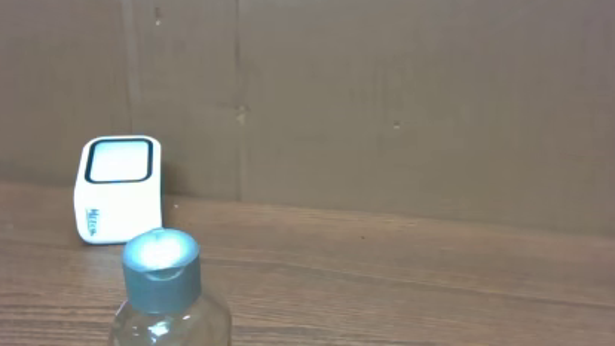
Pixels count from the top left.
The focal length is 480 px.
Judging by the image, how wide do you think the white barcode scanner is? In centimeters, please. A rough figure will do. Return JSON. -> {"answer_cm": 9}
